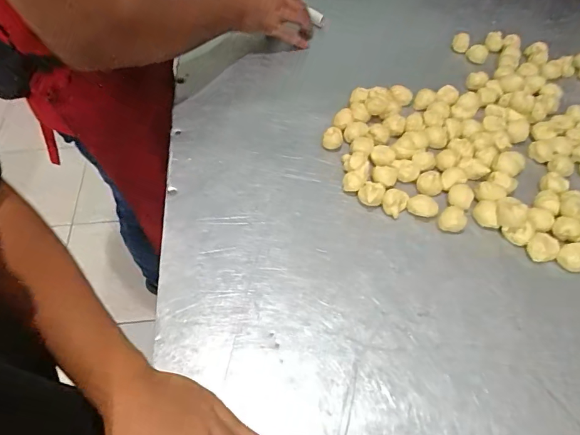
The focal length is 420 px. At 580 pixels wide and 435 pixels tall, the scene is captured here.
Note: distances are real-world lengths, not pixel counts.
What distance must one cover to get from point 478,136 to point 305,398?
40.6cm

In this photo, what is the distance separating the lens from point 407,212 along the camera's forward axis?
514 mm

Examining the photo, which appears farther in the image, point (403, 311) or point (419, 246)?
point (419, 246)

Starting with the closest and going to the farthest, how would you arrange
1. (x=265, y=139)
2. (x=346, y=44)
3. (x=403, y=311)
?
(x=403, y=311) → (x=265, y=139) → (x=346, y=44)

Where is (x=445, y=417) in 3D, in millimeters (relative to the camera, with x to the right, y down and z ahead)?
(143, 184, 386)

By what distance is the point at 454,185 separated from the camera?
0.52 metres

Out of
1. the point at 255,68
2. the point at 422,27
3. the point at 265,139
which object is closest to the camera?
the point at 265,139

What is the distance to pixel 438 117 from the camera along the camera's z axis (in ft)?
1.89

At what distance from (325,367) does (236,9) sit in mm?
559

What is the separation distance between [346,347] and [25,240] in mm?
307

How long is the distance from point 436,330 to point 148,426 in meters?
0.28

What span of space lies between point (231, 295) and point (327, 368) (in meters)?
0.12

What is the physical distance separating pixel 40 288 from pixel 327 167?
0.36m

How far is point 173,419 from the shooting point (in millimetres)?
340

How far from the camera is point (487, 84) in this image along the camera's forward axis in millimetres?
629

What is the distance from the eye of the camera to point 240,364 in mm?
411

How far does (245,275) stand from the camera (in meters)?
0.46

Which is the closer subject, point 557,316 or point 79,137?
point 557,316

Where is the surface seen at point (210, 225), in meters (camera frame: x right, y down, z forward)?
(-0.095, 0.009, 0.498)

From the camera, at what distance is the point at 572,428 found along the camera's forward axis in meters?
0.38

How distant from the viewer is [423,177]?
530mm

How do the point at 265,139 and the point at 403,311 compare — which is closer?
the point at 403,311

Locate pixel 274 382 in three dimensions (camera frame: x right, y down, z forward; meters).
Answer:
(-0.015, 0.159, 0.403)
